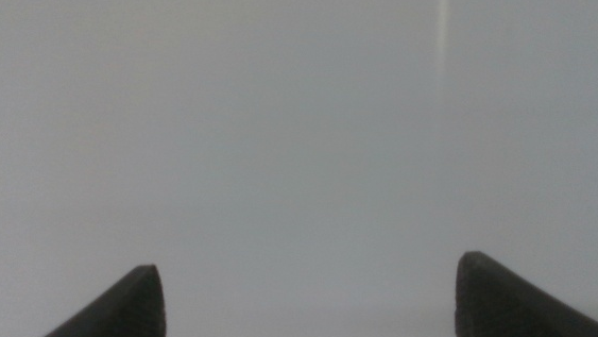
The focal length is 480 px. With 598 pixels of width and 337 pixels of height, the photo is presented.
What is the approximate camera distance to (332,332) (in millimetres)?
355

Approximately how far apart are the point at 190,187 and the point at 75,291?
4.79 inches

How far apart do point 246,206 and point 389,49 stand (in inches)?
6.15

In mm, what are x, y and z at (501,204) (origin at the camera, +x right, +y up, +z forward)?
(145, -26, 345)

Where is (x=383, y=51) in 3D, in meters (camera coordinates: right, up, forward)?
(0.062, 0.085, 0.353)

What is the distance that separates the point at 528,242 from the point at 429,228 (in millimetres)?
70

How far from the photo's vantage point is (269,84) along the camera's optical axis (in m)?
0.360

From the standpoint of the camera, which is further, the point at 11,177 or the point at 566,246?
the point at 11,177

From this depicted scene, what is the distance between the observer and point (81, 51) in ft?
1.220

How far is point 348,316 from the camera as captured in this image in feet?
1.159

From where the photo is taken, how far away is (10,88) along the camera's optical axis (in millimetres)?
377

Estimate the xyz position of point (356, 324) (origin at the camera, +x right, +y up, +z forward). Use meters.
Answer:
(0.042, -0.115, 0.353)

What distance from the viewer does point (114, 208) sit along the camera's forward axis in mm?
369

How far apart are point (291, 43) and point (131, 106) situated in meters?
0.131

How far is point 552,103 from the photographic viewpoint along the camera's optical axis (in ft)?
1.125

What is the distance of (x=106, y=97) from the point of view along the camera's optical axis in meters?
0.370

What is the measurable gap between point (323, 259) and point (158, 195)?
13.4cm

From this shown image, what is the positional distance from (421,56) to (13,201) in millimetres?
330

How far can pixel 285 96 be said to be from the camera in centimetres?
35.8
